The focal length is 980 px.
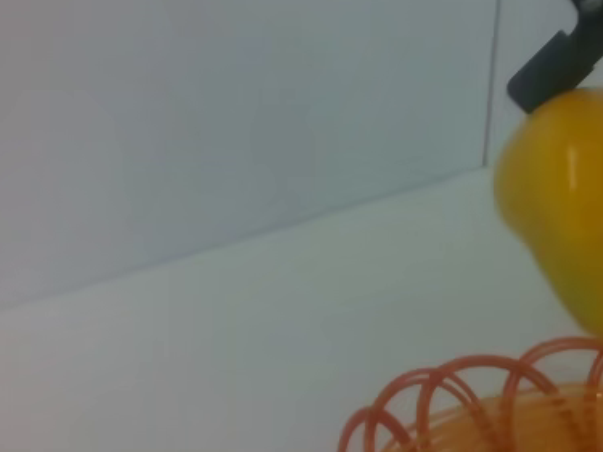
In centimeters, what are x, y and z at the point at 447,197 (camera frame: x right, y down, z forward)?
(9.4, -1.9, 62.4)

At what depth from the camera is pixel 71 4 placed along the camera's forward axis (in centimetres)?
42.8

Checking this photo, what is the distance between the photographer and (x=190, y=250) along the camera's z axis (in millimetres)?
516

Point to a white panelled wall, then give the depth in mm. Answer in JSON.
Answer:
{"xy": [147, 73], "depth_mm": 465}

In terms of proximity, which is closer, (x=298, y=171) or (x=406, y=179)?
(x=298, y=171)

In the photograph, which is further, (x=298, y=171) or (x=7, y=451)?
(x=298, y=171)

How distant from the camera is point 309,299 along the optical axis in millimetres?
469

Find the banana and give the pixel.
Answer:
(581, 169)

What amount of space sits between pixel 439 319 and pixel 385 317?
25mm

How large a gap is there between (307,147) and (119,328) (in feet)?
0.560

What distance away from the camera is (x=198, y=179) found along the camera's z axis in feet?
1.655

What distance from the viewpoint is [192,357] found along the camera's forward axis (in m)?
0.412

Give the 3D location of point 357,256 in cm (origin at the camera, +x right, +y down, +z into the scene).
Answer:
(3.0, 1.6, 52.4)

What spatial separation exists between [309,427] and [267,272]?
0.148 m

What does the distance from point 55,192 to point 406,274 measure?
0.583 feet

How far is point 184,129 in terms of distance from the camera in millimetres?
489

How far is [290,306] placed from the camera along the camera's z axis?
46.3 cm

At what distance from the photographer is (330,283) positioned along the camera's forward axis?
0.488 meters

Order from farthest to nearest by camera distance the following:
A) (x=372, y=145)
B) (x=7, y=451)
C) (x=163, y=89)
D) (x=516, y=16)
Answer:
(x=516, y=16) > (x=372, y=145) > (x=163, y=89) > (x=7, y=451)
